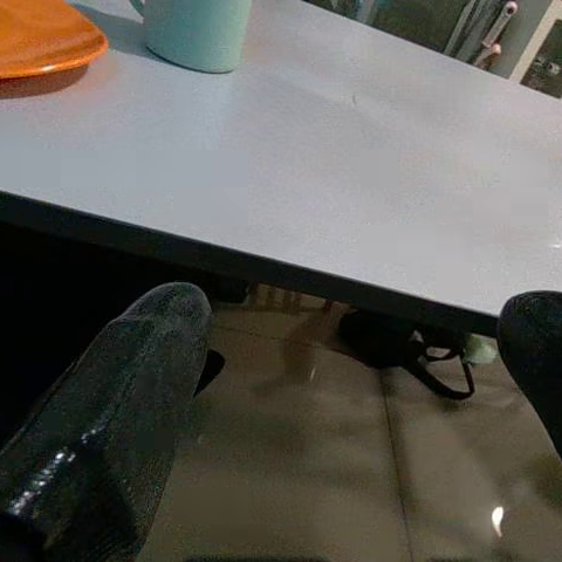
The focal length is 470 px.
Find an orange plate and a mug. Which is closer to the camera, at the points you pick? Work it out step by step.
Orange plate: at (20, 38), depth: about 29.2 cm
Mug: at (197, 34), depth: about 34.8 cm
Comparison: 29.2 < 34.8
Closer to the camera: orange plate
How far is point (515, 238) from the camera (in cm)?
32.2
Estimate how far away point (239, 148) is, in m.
0.288
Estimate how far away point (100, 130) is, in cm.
24.9
